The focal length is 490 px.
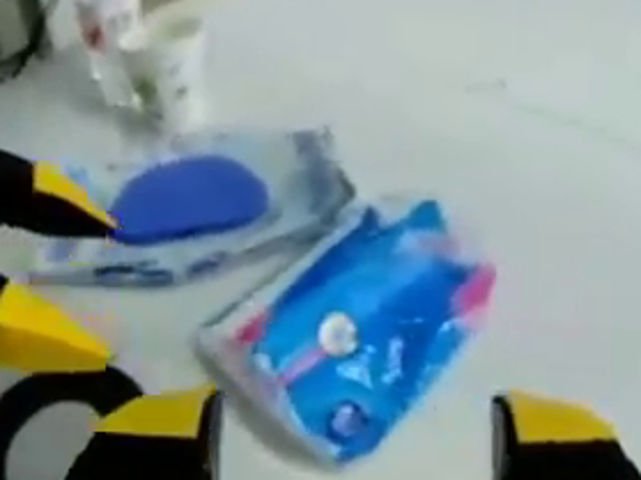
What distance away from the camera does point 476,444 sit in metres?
0.203

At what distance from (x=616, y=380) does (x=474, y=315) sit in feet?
0.286

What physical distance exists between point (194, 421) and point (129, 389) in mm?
155

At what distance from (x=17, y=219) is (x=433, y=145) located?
28.9cm

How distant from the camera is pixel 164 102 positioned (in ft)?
1.206

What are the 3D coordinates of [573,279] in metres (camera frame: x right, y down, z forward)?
(0.149, 0.027, 0.263)

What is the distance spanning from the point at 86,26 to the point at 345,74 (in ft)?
0.825

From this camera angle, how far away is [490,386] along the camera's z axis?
22.3 centimetres

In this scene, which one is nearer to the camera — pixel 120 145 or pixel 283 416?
pixel 283 416

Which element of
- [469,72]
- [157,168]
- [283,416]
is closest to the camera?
[283,416]

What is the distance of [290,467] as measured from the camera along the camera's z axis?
0.202 metres

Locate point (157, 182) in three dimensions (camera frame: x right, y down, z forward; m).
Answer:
(-0.114, -0.038, 0.326)

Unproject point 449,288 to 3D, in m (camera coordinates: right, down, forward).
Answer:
(0.067, 0.026, 0.248)

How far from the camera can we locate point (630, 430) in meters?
0.193

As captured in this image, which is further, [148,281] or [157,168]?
[157,168]

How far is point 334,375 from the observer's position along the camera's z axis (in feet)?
0.719

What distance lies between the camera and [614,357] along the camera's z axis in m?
0.223

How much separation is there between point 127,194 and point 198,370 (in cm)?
14.6

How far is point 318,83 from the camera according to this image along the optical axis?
0.439 metres

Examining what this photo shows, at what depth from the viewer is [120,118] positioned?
0.416 meters

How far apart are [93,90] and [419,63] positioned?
13.61 inches

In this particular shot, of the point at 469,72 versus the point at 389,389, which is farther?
the point at 469,72

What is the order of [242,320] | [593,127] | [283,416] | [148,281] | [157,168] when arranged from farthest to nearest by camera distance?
[593,127] > [157,168] > [148,281] > [242,320] > [283,416]
